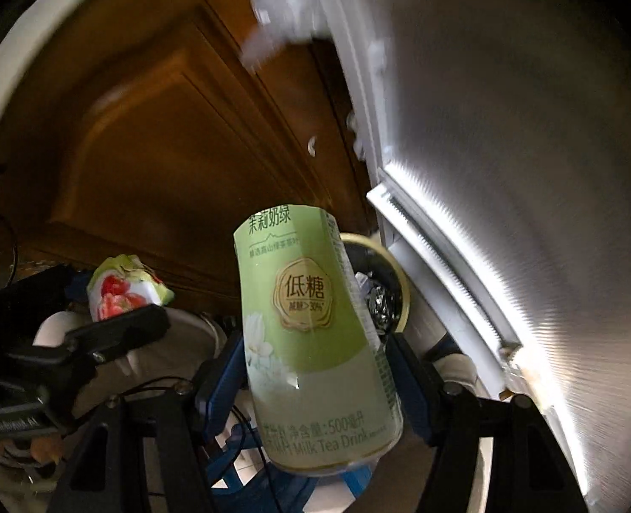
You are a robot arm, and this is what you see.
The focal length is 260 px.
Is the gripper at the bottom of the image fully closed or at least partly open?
At least partly open.
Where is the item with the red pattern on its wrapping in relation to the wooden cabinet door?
It is in front of the lower part of the wooden cabinet door.
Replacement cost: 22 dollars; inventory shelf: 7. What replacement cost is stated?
22 dollars.
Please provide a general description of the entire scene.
A pale green milk tea container with Chinese text is positioned between the dark and blue jaws of a gripper. Behind it are a brown wooden cabinet door on the left and a brushed metallic surface on the right. A colourful wrapped item, cables and a round-rimmed container holding shiny objects are also visible.
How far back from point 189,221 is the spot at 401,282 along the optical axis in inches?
about 5.7 inches
